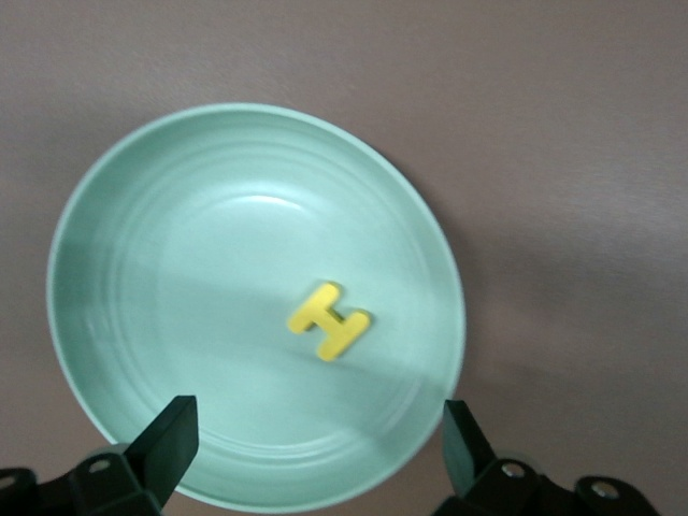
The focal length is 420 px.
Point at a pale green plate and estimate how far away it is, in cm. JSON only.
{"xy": [130, 247], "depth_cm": 21.5}
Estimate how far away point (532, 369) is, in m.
0.211
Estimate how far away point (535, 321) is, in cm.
20.6
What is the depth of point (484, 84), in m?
0.189
